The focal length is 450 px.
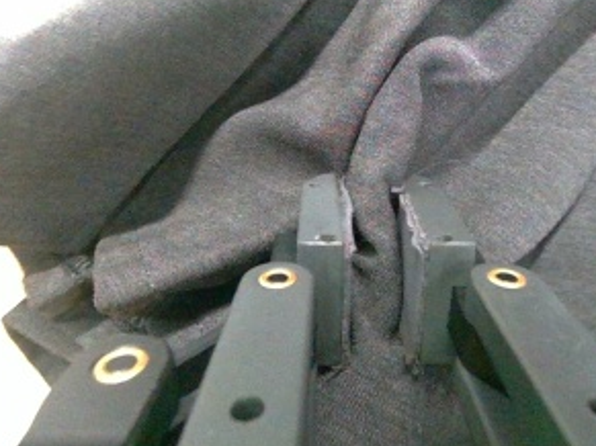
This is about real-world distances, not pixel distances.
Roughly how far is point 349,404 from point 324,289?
29 mm

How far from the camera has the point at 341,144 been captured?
12.8 centimetres

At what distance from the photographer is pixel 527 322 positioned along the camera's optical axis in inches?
2.53

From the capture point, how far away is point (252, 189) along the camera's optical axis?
0.445ft

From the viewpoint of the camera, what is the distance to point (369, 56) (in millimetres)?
124

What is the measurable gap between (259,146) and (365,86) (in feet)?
0.121

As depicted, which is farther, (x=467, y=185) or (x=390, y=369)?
(x=467, y=185)

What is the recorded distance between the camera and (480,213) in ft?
0.429

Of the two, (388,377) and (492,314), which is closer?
(492,314)

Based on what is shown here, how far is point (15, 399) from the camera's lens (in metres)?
0.143

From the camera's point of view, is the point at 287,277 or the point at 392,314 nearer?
the point at 287,277

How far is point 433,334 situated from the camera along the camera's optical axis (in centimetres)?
9.0

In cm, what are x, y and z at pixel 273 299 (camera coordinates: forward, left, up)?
(7.4, 0.4, -1.3)

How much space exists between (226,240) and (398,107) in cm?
6.0

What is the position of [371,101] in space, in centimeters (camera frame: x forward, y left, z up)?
(12.6, -2.1, 3.5)

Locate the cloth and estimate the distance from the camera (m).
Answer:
(369, 193), 0.117 m

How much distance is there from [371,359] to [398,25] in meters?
0.090

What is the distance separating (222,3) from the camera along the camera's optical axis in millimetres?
130
